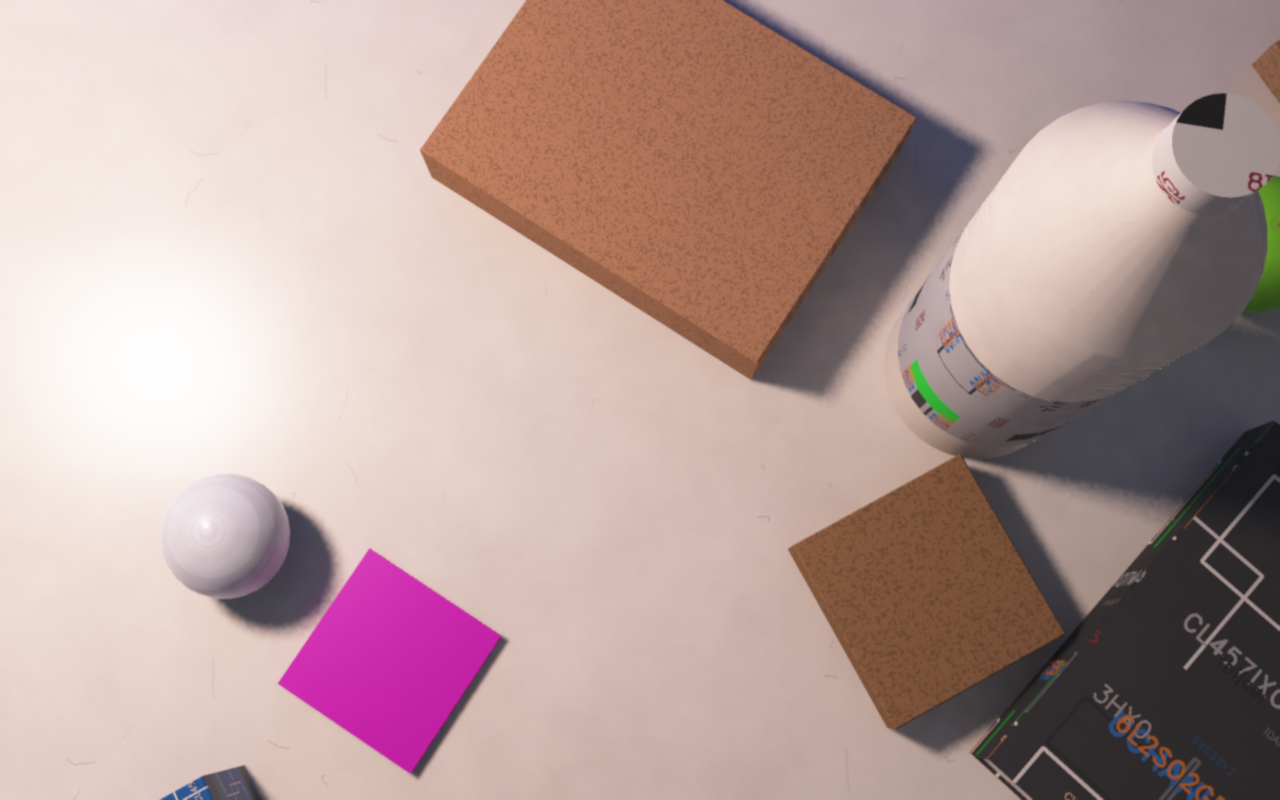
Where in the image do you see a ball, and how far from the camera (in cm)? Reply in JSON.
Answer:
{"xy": [225, 536], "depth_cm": 64.0}

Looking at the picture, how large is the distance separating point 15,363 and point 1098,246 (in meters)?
0.515

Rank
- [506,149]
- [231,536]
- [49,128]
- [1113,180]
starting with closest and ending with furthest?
[1113,180], [231,536], [506,149], [49,128]

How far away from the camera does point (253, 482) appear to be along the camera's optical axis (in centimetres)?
66.3

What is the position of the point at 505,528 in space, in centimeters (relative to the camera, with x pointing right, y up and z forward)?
(-6.4, -6.1, 69.6)

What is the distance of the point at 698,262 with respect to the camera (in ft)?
2.217

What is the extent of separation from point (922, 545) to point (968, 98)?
0.750ft

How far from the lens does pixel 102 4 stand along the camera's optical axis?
2.438 feet

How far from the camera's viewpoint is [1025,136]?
28.71 inches

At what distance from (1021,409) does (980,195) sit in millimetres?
184

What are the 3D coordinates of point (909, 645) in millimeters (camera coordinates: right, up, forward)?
(121, -110, 661)

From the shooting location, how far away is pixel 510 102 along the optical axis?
0.690 metres

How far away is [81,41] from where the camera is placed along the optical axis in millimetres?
740

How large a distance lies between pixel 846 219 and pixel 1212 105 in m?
0.282

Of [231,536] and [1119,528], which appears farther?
[1119,528]

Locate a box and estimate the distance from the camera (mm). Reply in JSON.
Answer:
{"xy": [671, 158], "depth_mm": 685}

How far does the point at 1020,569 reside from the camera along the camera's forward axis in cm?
66.7

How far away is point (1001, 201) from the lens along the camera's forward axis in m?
0.481

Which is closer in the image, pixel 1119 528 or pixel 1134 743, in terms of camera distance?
pixel 1134 743
